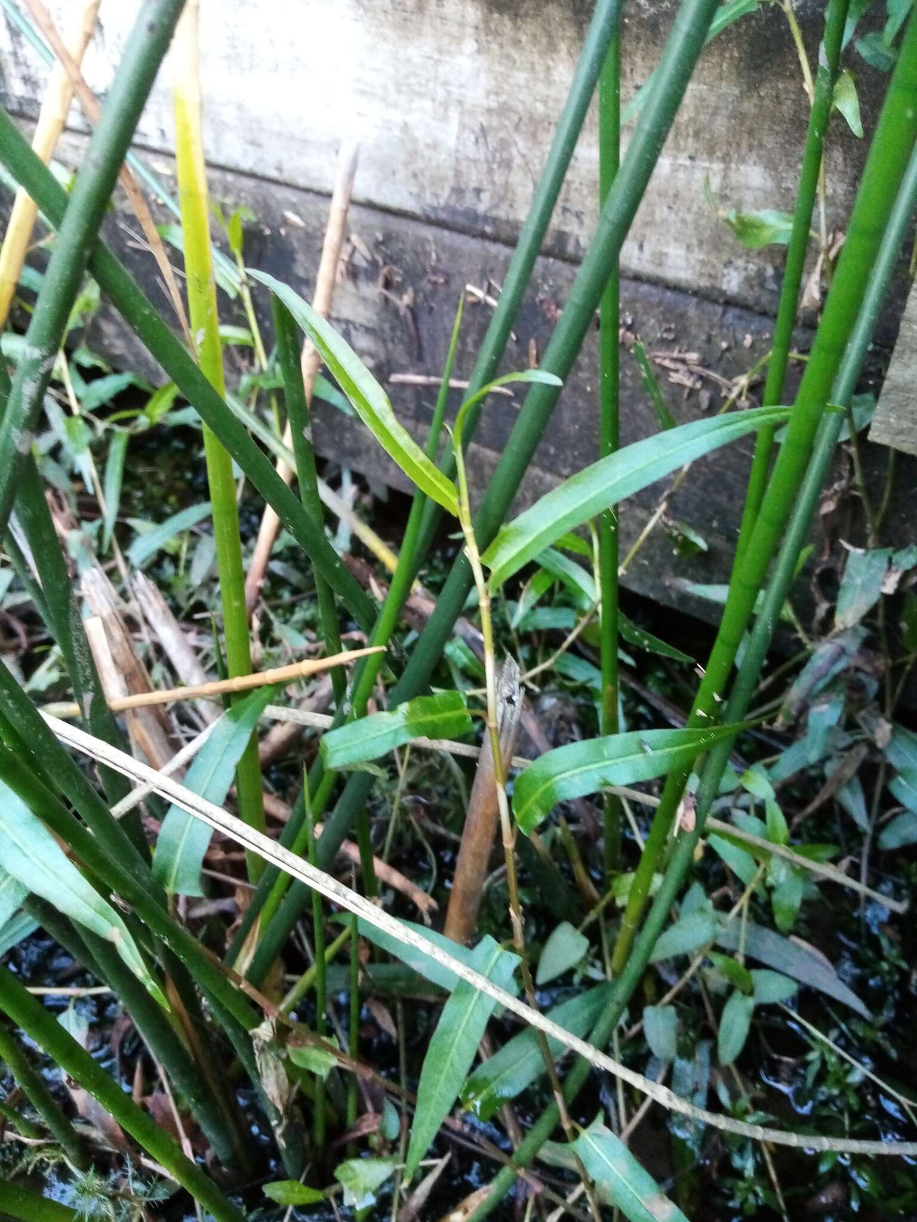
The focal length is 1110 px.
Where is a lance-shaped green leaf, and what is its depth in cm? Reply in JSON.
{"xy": [614, 485], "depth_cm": 33.8}
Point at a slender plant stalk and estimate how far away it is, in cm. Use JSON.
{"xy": [610, 447], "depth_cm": 43.4}
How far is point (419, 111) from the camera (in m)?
0.625
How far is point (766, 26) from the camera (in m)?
0.501
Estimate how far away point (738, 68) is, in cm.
51.7
